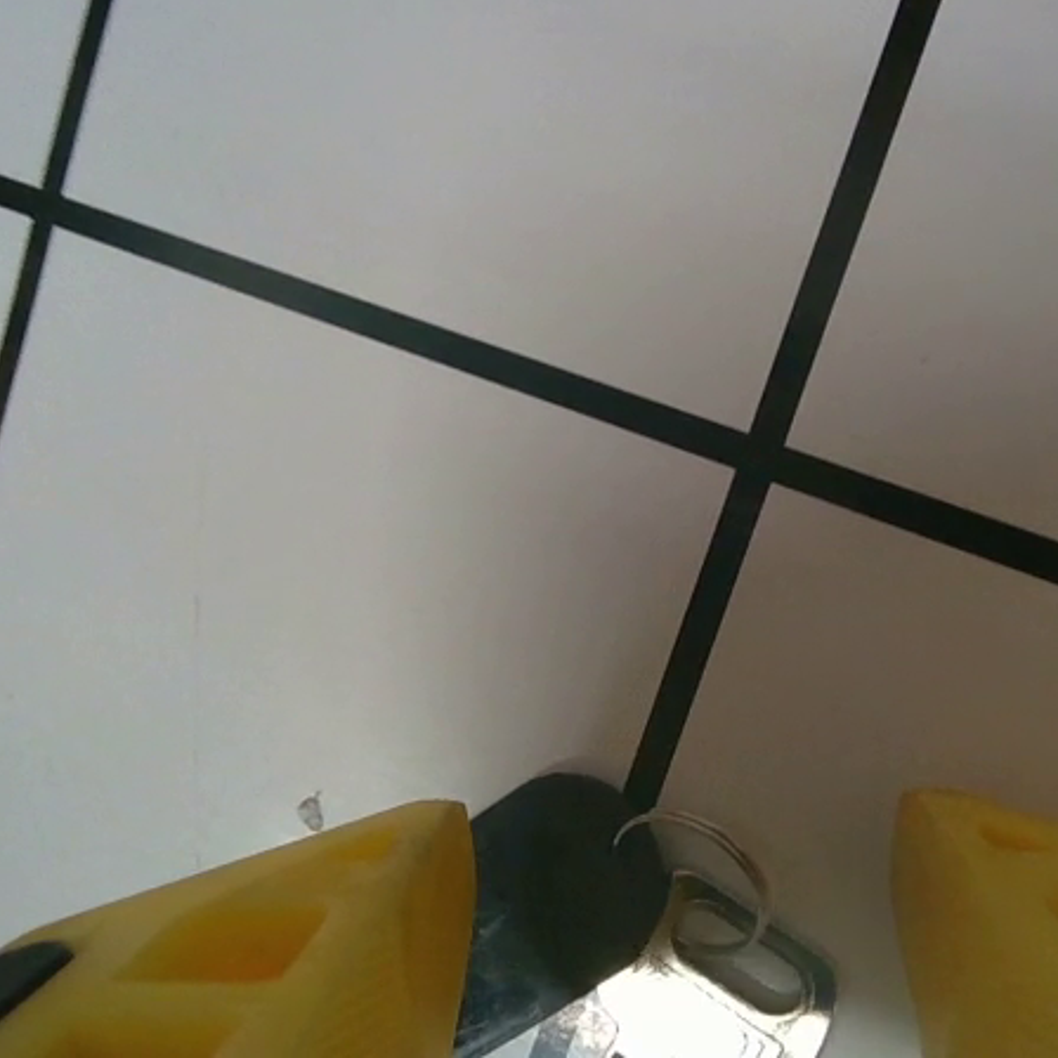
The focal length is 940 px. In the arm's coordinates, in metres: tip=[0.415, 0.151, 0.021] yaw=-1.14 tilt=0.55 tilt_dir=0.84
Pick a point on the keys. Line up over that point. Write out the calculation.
Keys: pixel (556, 893)
Spot straight below the gripper: (694, 827)
Offset right in the picture ≈ -0.015 m
Offset up in the picture ≈ -0.007 m
Picture right, in the arm's axes = (cos(yaw), sin(yaw)) = (cos(-1.14), sin(-1.14)) = (0.418, -0.909)
Picture up, in the arm's axes = (-sin(yaw), cos(yaw)) = (0.909, 0.418)
Move = offset right × picture right + offset up × picture up = -0.015 × (0.418, -0.909) + (-0.007) × (0.909, 0.418) = (-0.013, 0.011) m
New position = tip + move = (0.415, 0.151) + (-0.013, 0.011) = (0.402, 0.162) m
Distance to move = √((-0.013)² + 0.011²) = 0.017 m
Lined up before moving (within 0.02 m)? 0.017 < 0.02, so yes
